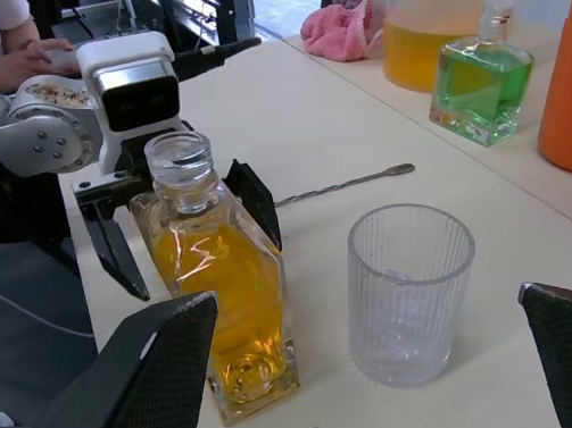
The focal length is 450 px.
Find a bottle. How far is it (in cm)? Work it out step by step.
Location: (205, 241)
Edge pixels: (170, 291), (273, 246)
Size in the image = √((273 − 170)² + (291 − 246)²) = 112 px
Physical size ≈ 5.3 cm
Depth = focal length × physical size / size in the image = 450 × 5.3 / 112 = 21.3 cm
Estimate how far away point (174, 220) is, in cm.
20.5
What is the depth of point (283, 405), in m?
0.273
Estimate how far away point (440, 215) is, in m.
0.258
